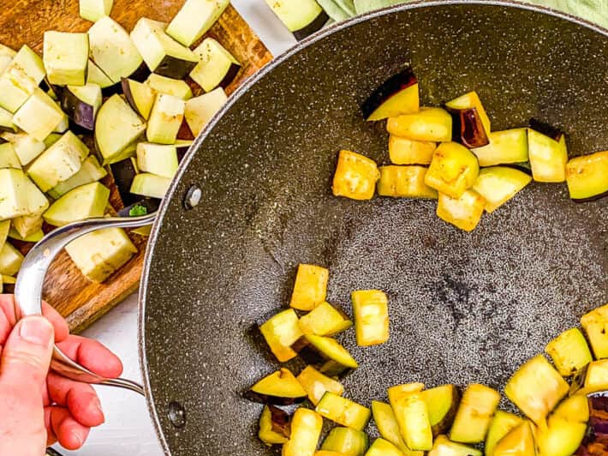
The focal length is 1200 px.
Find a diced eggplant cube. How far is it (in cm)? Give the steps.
Pixel: (101, 253)
Opposite edges: (73, 261), (134, 244)
Span in pixels = √((134 − 73)² + (261 − 244)²) = 63 px
Physical span ≈ 3.6 cm
Distance = focal length × physical span ÷ span in pixels = 1200 × 3.6 ÷ 63 = 68.6 cm
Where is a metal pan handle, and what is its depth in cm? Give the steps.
Pixel: (38, 279)
Opposite edges: (64, 226), (73, 379)
Span in pixels = √((73 − 64)² + (379 − 226)²) = 153 px
Physical span ≈ 7.7 cm
Distance = focal length × physical span ÷ span in pixels = 1200 × 7.7 ÷ 153 = 60.4 cm
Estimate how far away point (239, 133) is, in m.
0.667
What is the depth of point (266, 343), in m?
0.715
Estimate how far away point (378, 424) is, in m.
0.715
